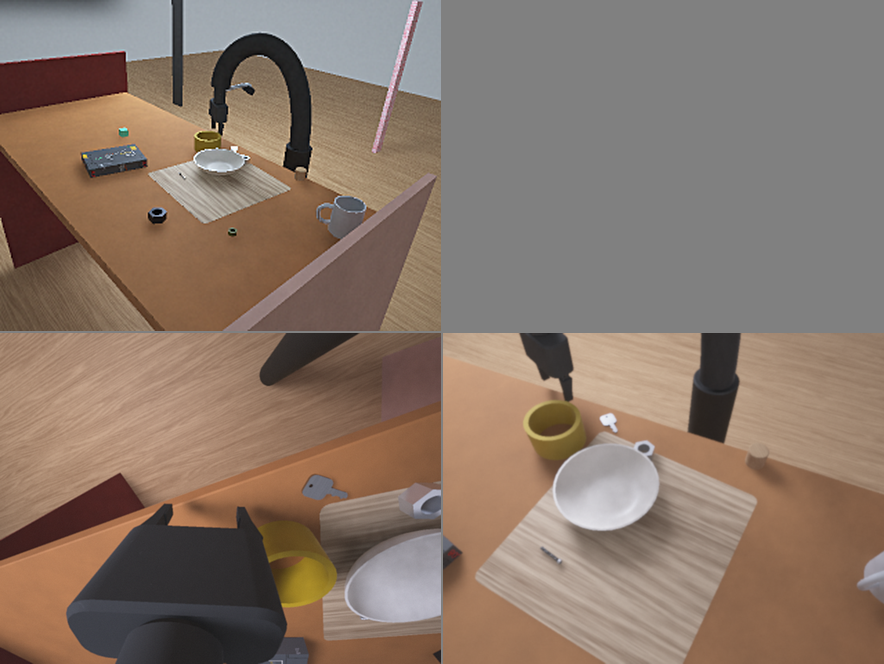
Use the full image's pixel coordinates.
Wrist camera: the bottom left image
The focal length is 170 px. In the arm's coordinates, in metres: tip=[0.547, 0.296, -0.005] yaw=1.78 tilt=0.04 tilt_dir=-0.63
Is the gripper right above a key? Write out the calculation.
Key: pixel (320, 488)
Where the gripper would land: (206, 503)
Offset right in the image ≈ 0.120 m
Offset up in the image ≈ 0.028 m
Image right, in the arm's axes = (cos(yaw), sin(yaw)) = (cos(1.78), sin(1.78)) = (-0.208, 0.978)
Image up, in the arm's axes = (-sin(yaw), cos(yaw)) = (-0.978, -0.208)
Move = offset right * image right + offset up * image up = 0.120 * (-0.208, 0.978) + 0.028 * (-0.978, -0.208) = (-0.052, 0.112) m
Goal = tip + move = (0.547, 0.296) + (-0.052, 0.112) = (0.495, 0.408) m
Distance to move = sqrt((-0.052)^2 + 0.112^2) = 0.123 m
Lined up (within 0.02 m)? 0.123 >= 0.02, so no
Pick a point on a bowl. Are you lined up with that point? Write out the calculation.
Bowl: pixel (397, 579)
Where the gripper would land: (206, 503)
Offset right in the image ≈ 0.261 m
Offset up in the image ≈ -0.099 m
Image right, in the arm's axes = (cos(yaw), sin(yaw)) = (cos(1.78), sin(1.78)) = (-0.208, 0.978)
Image up, in the arm's axes = (-sin(yaw), cos(yaw)) = (-0.978, -0.208)
Move = offset right * image right + offset up * image up = 0.261 * (-0.208, 0.978) + (-0.099) * (-0.978, -0.208) = (0.043, 0.276) m
Goal = tip + move = (0.547, 0.296) + (0.043, 0.276) = (0.590, 0.572) m
Distance to move = sqrt(0.043^2 + 0.276^2) = 0.279 m
Lined up (within 0.02 m)? 0.279 >= 0.02, so no
